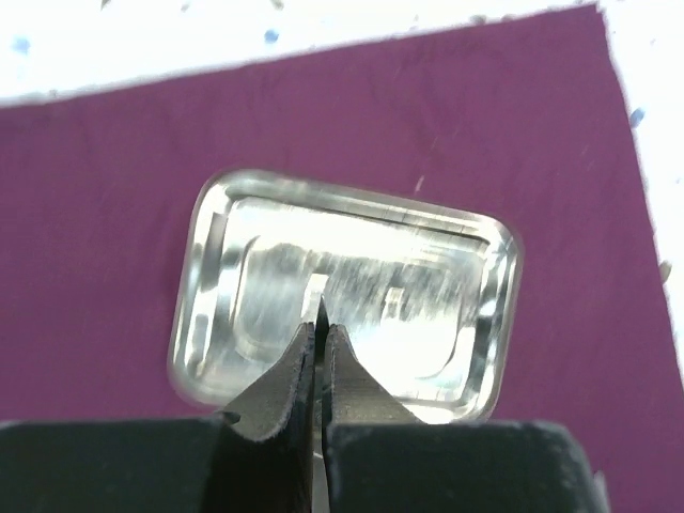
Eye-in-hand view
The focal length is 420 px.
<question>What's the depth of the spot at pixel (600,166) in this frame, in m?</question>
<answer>From where the picture was taken, the spot at pixel (600,166) is about 0.341 m away.</answer>
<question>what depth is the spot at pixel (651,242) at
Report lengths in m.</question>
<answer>Relative to the camera, the spot at pixel (651,242) sits at a depth of 0.350 m.</answer>
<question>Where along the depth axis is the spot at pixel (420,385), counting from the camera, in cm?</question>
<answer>The range from the camera to the spot at pixel (420,385) is 31.9 cm.</answer>
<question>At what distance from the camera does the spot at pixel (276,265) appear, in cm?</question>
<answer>The spot at pixel (276,265) sits 30.0 cm from the camera.</answer>
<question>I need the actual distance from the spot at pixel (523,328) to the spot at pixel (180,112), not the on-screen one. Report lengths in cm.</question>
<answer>Between the spot at pixel (523,328) and the spot at pixel (180,112), the distance is 30.5 cm.</answer>
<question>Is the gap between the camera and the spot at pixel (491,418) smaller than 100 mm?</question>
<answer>no</answer>
